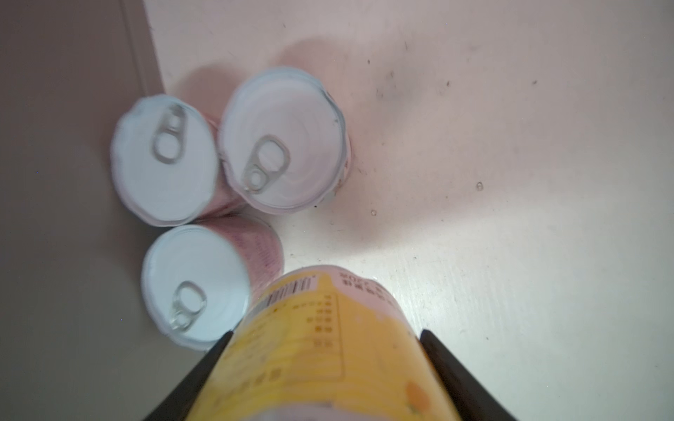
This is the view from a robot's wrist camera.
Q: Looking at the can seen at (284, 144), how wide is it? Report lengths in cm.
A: 7.4 centimeters
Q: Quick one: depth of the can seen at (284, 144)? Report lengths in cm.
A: 13.3 centimeters
